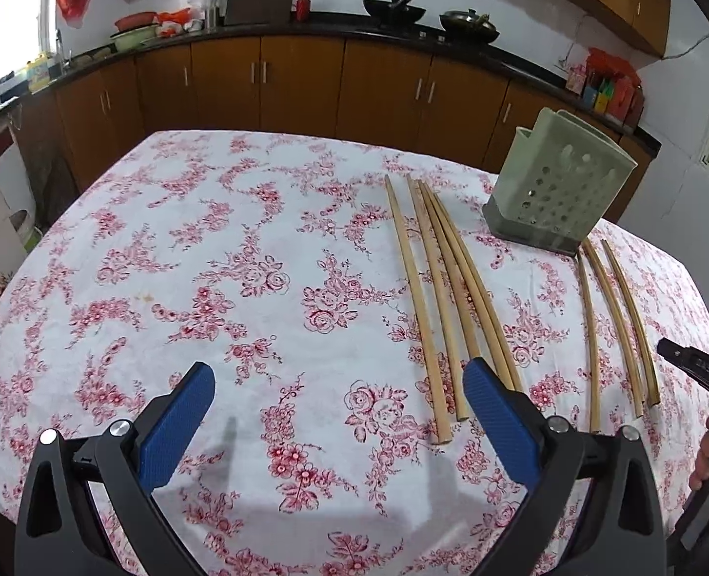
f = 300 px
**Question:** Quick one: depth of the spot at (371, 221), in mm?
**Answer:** 269 mm

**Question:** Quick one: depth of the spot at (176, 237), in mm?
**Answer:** 221 mm

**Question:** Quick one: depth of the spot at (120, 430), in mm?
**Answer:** 59 mm

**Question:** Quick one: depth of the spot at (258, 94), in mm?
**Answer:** 1173 mm

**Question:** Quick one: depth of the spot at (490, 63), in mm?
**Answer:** 966 mm

